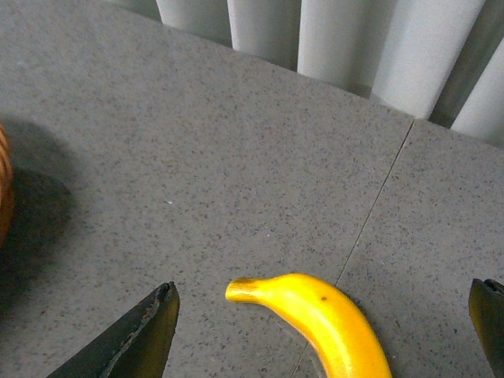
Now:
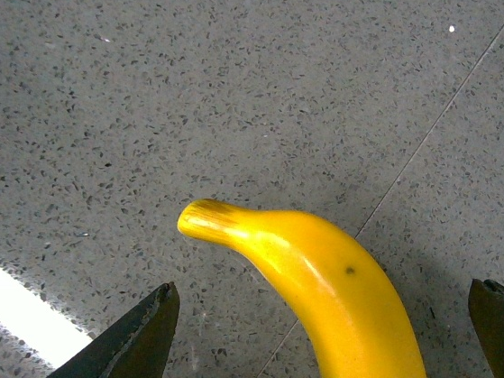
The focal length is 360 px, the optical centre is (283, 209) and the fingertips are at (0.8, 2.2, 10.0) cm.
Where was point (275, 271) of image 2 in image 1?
[283, 309]
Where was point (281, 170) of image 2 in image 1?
[281, 253]
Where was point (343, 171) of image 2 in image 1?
[320, 246]
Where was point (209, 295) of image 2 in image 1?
[251, 336]
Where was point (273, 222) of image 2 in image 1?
[278, 282]
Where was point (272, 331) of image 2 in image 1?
[293, 352]
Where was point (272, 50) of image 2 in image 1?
[264, 184]
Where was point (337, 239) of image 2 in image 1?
[316, 283]
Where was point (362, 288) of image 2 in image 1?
[333, 307]
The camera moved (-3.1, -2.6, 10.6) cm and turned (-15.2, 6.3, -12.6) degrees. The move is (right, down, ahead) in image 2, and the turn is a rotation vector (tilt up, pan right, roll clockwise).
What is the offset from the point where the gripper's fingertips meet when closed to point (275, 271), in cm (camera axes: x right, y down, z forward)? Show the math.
Match in image 1: (283, 309)
Lens distortion: small
Without the rotation = (283, 309) rotated by (15.2, -6.3, 12.6) degrees = (233, 205)
Parallax in y = 205 - 271 = -66 px
Pixels from centre = 205 - 209 = -4 px
Depth = (focal length × move down - pixels from centre × move ahead) / parallax = (360 × (-2.6) - (-4) × 10.6) / (-66) = (-936 - (-42.4)) / (-66) = -893.6 / (-66) = 13.5 cm
Right of the camera = (x - centre x) × depth / focal length = (275 - 283) × 13.5 / 360 = -0.3 cm
Down from the camera = (y - centre y) × depth / focal length = (271 - 209) × 13.5 / 360 = 2.3 cm
Offset = (right, down, depth) - fingertips = (-0.3, 2.3, 13.5) - (0.8, 2.2, 10.0) = (-1.1, 0.1, 3.5) cm
Is that point where the fingertips would close? no
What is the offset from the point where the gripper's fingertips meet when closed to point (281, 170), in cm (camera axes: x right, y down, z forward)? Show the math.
Match in image 1: (281, 253)
Lens distortion: small
Without the rotation = (281, 253) rotated by (15.2, -6.3, 12.6) degrees = (242, 152)
Parallax in x = 242 - 281 = -39 px
Pixels from centre = 242 - 283 = -41 px
Depth = (focal length × move right - pixels from centre × move ahead) / parallax = (360 × (-3.1) - (-41) × 10.6) / (-39) = (-1116 - (-434.6)) / (-39) = -681.4 / (-39) = 17.5 cm
Right of the camera = (x - centre x) × depth / focal length = (281 - 283) × 17.5 / 360 = -0.1 cm
Down from the camera = (y - centre y) × depth / focal length = (170 - 209) × 17.5 / 360 = -1.9 cm
Offset = (right, down, depth) - fingertips = (-0.1, -1.9, 17.5) - (0.8, 2.2, 10.0) = (-0.9, -4.1, 7.5) cm
Is that point where the fingertips would close? no
